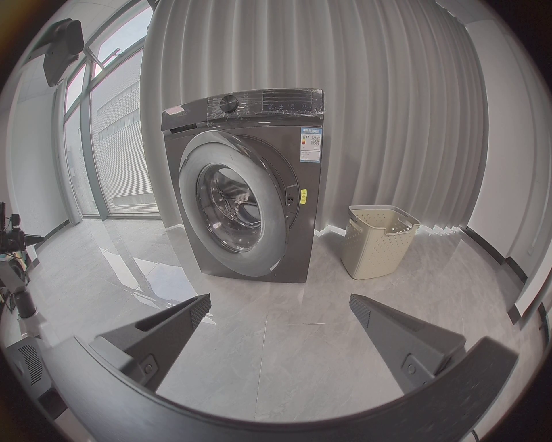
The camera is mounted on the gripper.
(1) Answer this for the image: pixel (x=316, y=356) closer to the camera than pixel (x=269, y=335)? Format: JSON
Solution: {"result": true}
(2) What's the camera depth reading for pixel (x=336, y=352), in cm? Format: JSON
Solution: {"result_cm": 42.5}
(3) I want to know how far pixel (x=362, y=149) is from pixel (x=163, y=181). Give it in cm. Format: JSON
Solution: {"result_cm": 158.0}
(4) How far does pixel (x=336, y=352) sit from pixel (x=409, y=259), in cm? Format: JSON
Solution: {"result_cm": 85.7}
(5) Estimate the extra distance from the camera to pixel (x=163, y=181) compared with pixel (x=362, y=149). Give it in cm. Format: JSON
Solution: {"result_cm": 19.2}
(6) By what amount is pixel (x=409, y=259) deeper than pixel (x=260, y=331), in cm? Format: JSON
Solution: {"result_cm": 30.6}
